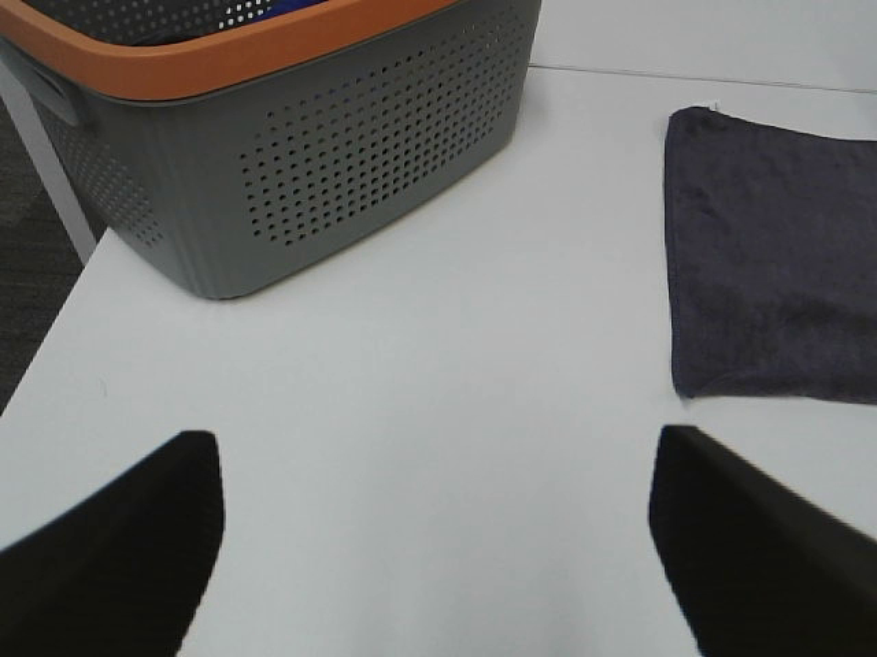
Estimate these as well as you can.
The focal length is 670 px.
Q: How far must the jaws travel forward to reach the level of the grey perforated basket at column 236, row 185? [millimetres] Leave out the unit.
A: 298
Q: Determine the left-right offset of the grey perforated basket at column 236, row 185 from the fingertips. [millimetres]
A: 113 to the left
